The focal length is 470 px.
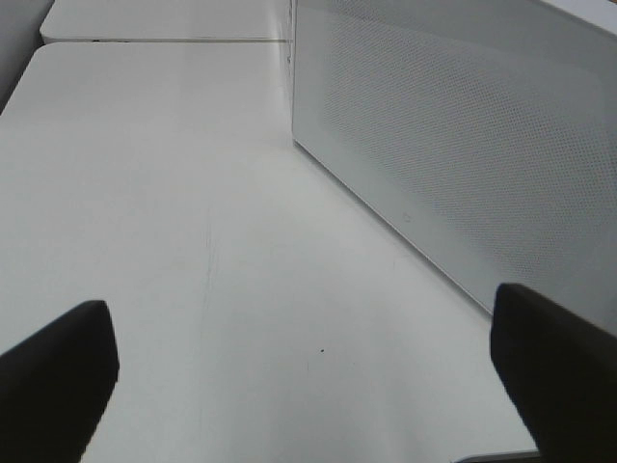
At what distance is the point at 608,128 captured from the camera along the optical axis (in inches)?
9.85

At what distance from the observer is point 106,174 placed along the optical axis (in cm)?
49.9

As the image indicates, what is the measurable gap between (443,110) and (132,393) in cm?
30.3

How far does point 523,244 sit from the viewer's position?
0.331 meters

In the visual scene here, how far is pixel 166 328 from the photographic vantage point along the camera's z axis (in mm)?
385

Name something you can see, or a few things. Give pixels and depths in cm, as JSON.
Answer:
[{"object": "door", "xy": [452, 153], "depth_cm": 34.7}]

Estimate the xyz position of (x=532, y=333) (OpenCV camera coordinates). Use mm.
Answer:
(48, 26, 103)

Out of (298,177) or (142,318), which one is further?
(298,177)

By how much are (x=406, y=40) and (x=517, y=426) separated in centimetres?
28.7

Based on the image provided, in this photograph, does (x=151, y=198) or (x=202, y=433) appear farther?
(x=151, y=198)

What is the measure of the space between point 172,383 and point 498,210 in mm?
269

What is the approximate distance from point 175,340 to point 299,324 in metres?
0.099

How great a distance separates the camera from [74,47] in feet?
2.153

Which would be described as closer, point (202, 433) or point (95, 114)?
point (202, 433)

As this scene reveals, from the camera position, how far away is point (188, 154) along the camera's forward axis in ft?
1.714

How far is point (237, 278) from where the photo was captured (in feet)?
1.377

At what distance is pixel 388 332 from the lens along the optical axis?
1.282 ft

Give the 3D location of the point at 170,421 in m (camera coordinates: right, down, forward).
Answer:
(-0.096, 0.149, 0.339)
